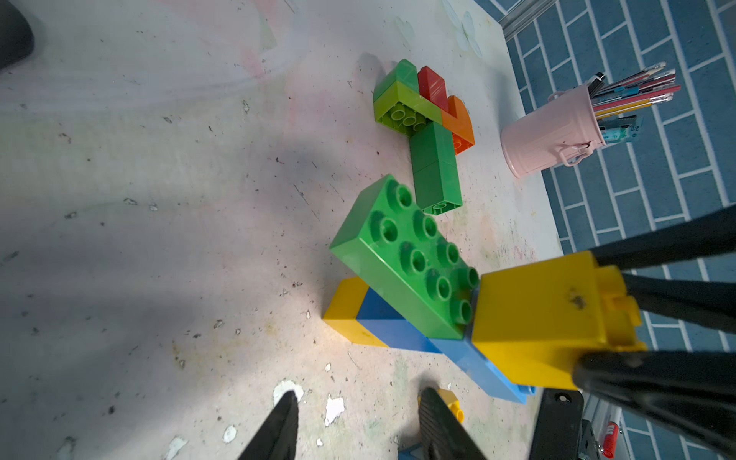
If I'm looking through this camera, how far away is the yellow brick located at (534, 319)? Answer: ~88 mm
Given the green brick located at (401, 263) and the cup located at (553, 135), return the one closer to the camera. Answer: the green brick
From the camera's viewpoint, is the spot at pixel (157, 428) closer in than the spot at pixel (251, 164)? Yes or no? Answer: yes
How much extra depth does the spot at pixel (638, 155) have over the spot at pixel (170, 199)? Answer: ~358 mm
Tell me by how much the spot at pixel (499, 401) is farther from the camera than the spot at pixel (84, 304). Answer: ~183 mm
